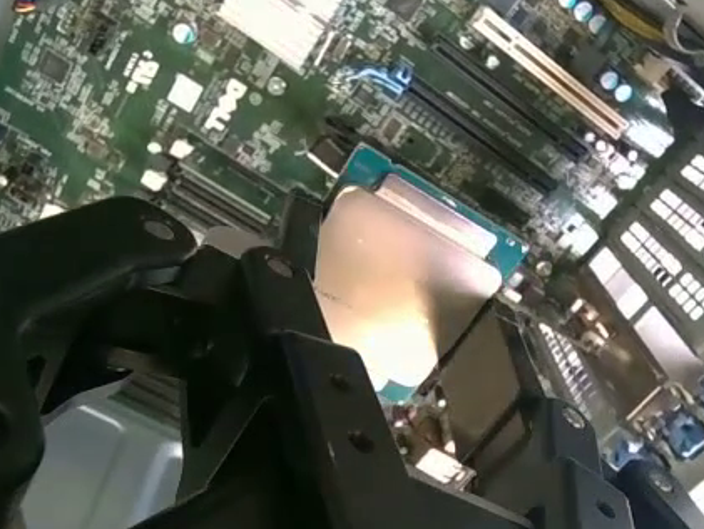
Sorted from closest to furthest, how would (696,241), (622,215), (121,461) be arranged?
(696,241), (622,215), (121,461)

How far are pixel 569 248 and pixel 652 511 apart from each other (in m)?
0.257

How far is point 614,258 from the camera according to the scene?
1.068 feet

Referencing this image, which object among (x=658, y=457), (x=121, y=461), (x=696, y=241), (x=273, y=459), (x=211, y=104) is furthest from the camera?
(x=121, y=461)

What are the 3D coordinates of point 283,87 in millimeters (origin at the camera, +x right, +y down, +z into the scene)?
(-31, -80, 309)

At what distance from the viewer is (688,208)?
0.967 ft

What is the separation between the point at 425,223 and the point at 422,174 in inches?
7.52

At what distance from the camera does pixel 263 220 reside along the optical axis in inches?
13.25

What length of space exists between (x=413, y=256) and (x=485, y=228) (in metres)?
0.017

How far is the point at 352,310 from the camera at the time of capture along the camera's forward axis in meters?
0.141

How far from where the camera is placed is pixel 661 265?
291 millimetres

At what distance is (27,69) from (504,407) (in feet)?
0.914

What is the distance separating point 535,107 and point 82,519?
0.972 ft

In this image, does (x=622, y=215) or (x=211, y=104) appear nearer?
(x=211, y=104)

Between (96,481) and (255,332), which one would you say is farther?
(96,481)

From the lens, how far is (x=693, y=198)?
297mm

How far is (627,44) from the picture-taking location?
0.977 ft

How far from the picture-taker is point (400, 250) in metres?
0.140

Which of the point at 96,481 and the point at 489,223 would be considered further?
the point at 96,481

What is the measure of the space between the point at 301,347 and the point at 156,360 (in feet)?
0.093

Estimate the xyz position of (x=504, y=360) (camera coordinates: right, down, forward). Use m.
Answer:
(0.031, 0.020, 0.135)

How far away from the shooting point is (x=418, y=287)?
0.468 feet

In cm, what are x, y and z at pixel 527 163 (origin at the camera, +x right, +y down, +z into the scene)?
(8.5, -4.9, 32.0)
